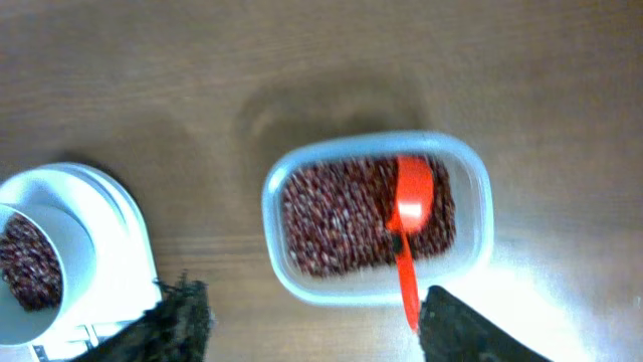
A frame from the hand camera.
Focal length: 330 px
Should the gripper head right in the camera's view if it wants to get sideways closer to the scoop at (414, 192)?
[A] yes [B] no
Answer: A
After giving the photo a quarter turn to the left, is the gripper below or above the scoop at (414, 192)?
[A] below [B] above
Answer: A
